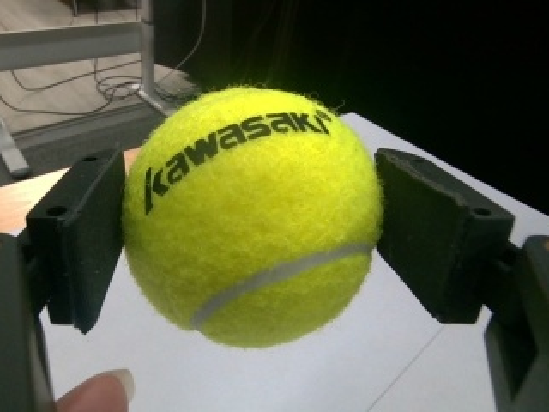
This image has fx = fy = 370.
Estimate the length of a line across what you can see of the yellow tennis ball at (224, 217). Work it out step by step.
Actual size ≈ 5.5 cm
Opposite edges: (124, 217), (381, 217)
Size in pixels = 381 - 124 = 257 px
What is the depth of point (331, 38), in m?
1.403
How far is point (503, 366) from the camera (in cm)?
6.6
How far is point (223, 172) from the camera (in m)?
0.066
